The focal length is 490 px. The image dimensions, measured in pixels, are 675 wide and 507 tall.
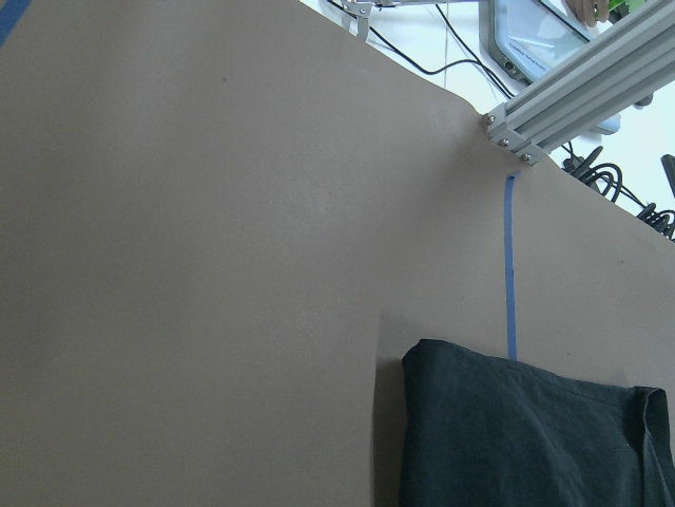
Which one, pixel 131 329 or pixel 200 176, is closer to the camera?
pixel 131 329

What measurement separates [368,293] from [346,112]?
0.149 m

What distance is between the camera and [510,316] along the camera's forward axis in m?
0.413

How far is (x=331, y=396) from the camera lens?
0.978 feet

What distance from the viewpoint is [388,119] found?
0.414m

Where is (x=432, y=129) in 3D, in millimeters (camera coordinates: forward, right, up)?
(443, 86, 114)

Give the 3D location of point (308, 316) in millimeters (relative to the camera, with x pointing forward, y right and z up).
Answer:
(309, -19, -38)

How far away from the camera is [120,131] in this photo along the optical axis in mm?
284

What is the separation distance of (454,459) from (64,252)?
251mm

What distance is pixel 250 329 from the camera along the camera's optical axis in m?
0.285

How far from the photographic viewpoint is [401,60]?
0.637 meters

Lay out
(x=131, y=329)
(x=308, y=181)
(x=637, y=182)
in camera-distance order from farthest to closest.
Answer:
(x=637, y=182) > (x=308, y=181) > (x=131, y=329)

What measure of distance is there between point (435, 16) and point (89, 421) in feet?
2.299

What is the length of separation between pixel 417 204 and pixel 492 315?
109 mm

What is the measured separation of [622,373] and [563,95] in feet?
0.884

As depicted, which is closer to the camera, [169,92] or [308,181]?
[169,92]

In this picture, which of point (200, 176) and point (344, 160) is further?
point (344, 160)

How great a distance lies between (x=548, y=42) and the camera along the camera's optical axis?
833mm

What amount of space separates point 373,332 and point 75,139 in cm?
21.3

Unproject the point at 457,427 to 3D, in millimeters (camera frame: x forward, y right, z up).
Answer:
(311, 75, -108)

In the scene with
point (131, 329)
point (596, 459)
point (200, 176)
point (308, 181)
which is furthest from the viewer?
point (596, 459)

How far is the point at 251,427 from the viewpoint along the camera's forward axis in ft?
0.873

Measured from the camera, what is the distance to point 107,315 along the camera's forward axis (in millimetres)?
247
